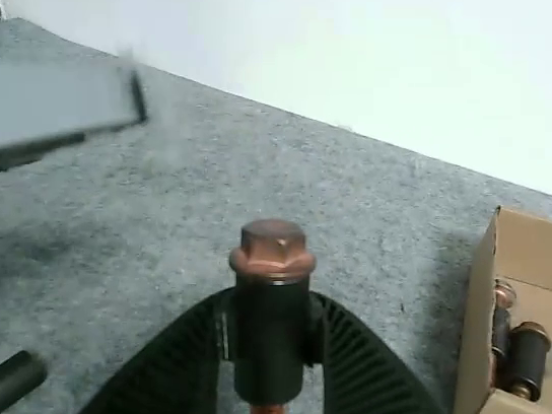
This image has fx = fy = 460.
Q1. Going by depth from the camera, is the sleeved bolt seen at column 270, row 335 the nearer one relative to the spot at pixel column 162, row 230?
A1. Yes

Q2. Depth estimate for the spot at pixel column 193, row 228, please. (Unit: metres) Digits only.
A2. 0.321

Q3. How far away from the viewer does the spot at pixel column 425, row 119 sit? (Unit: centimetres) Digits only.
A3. 43.9

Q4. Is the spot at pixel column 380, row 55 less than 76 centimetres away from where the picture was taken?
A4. Yes

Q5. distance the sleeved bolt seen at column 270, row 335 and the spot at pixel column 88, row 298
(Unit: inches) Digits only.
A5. 7.1

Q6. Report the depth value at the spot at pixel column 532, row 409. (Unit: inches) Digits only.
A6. 6.6

